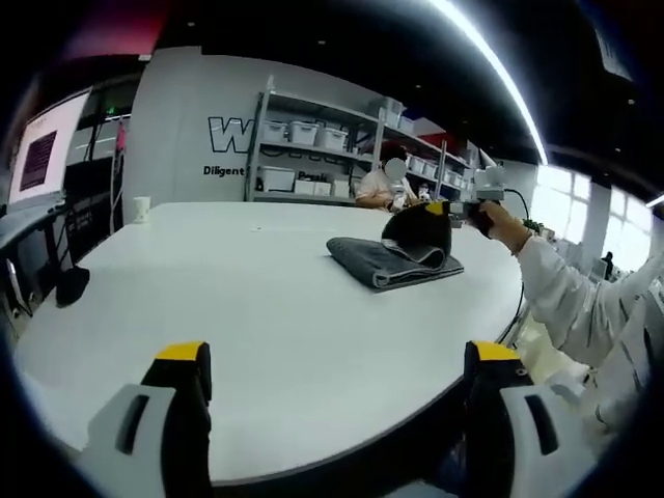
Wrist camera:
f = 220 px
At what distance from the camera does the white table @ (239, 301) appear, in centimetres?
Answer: 27.1 centimetres
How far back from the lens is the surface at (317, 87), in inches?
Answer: 100.1 inches
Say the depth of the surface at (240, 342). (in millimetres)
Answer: 200 millimetres
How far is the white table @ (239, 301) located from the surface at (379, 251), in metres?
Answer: 0.306 metres
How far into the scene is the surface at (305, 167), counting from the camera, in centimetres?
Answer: 292.0 centimetres
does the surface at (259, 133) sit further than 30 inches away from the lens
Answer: yes
